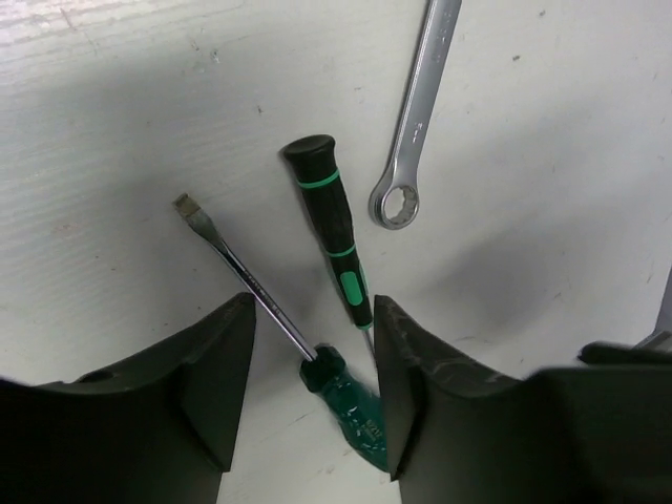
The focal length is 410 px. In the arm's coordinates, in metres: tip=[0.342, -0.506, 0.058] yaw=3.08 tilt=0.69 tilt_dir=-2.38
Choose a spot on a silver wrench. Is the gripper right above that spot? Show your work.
Silver wrench: at (415, 126)
Going straight down, the gripper lands at: (278, 268)
Error right in the image ≈ 0.063 m
Error up in the image ≈ 0.056 m
Image right, in the arm's axes = (cos(yaw), sin(yaw)) = (cos(3.08), sin(3.08)) = (-0.998, 0.062)
Image up, in the arm's axes = (-sin(yaw), cos(yaw)) = (-0.062, -0.998)
Move = error right × image right + error up × image up = 0.063 × (-0.998, 0.062) + 0.056 × (-0.062, -0.998) = (-0.066, -0.052) m
Target = tip + move = (0.342, -0.506) + (-0.066, -0.052) = (0.276, -0.558) m
Distance to move = √((-0.066)² + (-0.052)²) = 0.084 m
Lined up (within 0.02 m)? 0.084 ≥ 0.02, so no
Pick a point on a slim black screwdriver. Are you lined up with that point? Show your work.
Slim black screwdriver: at (331, 226)
Going straight down, the gripper lands at: (278, 268)
Error right in the image ≈ 0.019 m
Error up in the image ≈ 0.019 m
Image right, in the arm's axes = (cos(yaw), sin(yaw)) = (cos(3.08), sin(3.08)) = (-0.998, 0.062)
Image up, in the arm's axes = (-sin(yaw), cos(yaw)) = (-0.062, -0.998)
Move = error right × image right + error up × image up = 0.019 × (-0.998, 0.062) + 0.019 × (-0.062, -0.998) = (-0.020, -0.018) m
Target = tip + move = (0.342, -0.506) + (-0.020, -0.018) = (0.322, -0.524) m
Distance to move = √((-0.020)² + (-0.018)²) = 0.027 m
Lined up (within 0.02 m)? 0.027 ≥ 0.02, so no
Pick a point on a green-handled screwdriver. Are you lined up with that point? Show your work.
Green-handled screwdriver: at (353, 404)
Going straight down, the gripper lands at: (278, 268)
Error right in the image ≈ 0.029 m
Error up in the image ≈ -0.073 m
Image right, in the arm's axes = (cos(yaw), sin(yaw)) = (cos(3.08), sin(3.08)) = (-0.998, 0.062)
Image up, in the arm's axes = (-sin(yaw), cos(yaw)) = (-0.062, -0.998)
Move = error right × image right + error up × image up = 0.029 × (-0.998, 0.062) + (-0.073) × (-0.062, -0.998) = (-0.024, 0.075) m
Target = tip + move = (0.342, -0.506) + (-0.024, 0.075) = (0.318, -0.431) m
Distance to move = √((-0.024)² + 0.075²) = 0.079 m
Lined up (within 0.02 m)? 0.079 ≥ 0.02, so no
